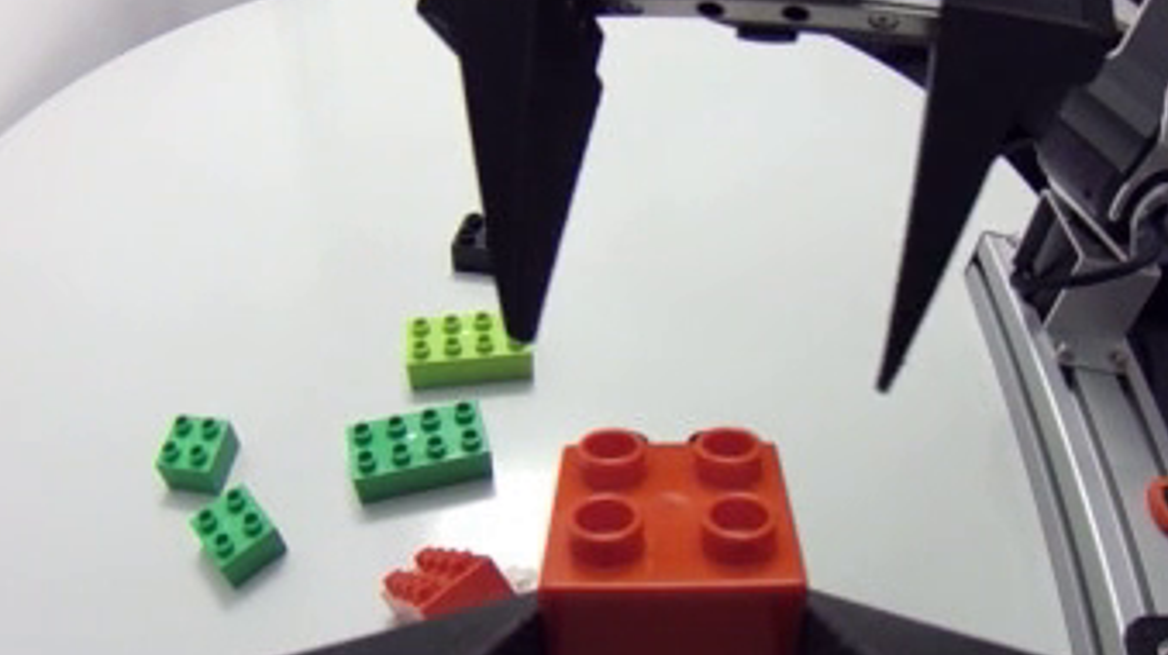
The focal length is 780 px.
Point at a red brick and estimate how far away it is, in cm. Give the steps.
Position in the image: (677, 539)
Edges: (546, 560), (801, 560)
Apparent span = 801 - 546 = 255 px
True span ≈ 3.1 cm
Distance = focal length · true span / apparent span = 780 · 3.1 / 255 = 9.5 cm
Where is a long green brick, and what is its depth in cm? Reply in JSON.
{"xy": [422, 453], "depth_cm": 33.3}
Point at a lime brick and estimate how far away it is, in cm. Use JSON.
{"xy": [466, 346], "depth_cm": 37.8}
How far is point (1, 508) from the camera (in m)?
0.295
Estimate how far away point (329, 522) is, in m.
0.325
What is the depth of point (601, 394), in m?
0.392
